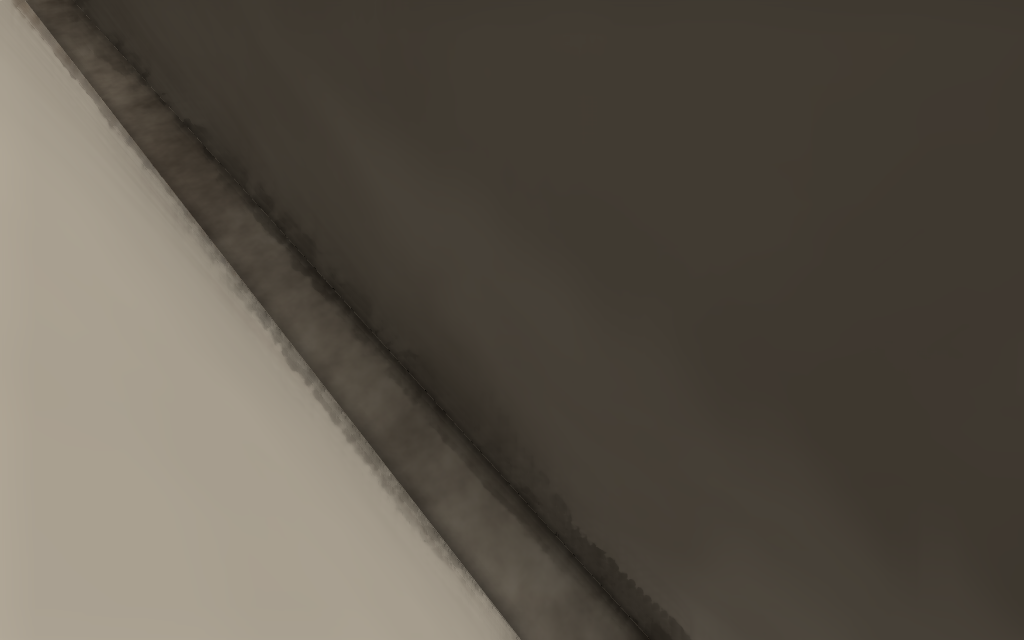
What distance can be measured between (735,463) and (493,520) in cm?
82.0

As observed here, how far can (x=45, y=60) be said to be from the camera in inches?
18.93

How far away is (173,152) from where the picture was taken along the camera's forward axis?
168.1 centimetres

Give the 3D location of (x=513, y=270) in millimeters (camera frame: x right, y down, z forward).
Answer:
(1, -44, 369)

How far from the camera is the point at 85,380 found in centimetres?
6.6

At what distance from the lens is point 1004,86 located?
10.9cm

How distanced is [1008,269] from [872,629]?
0.297 metres

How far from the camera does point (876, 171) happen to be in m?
0.140

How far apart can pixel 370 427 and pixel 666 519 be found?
85.7cm

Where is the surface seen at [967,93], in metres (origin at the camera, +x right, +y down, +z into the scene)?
(0.126, -0.063, 0.115)

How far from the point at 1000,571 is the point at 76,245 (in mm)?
375

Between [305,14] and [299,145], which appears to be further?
[299,145]

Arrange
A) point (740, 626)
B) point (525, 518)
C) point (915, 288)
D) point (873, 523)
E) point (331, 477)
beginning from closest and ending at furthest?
point (915, 288)
point (331, 477)
point (873, 523)
point (740, 626)
point (525, 518)

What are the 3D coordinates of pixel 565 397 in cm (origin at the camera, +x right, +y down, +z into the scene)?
(5.8, 8.4, 45.1)

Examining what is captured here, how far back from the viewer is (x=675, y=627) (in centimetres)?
67.4

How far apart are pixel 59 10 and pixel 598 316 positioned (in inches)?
144.76

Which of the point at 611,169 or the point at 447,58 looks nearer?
the point at 611,169

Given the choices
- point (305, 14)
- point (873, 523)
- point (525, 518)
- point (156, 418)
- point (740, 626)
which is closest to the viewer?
point (156, 418)

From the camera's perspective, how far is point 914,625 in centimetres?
25.5

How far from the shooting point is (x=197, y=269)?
0.343 m

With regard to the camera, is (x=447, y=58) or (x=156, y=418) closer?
(x=156, y=418)

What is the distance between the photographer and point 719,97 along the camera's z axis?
16.2cm

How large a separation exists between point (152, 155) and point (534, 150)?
2.103 meters
